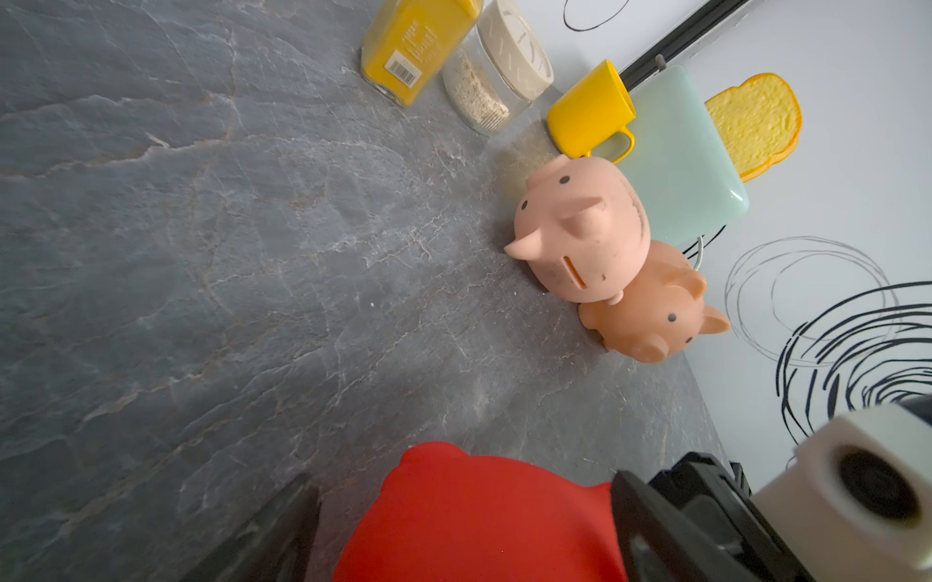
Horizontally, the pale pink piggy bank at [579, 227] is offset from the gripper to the right.
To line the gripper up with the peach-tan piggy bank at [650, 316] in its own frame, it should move 6.6 in to the right and 2.4 in down.
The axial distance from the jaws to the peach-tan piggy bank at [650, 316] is 7.4 in.
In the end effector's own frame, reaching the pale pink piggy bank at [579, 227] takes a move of 3.3 in to the right, 0.9 in up and 6.5 in forward.
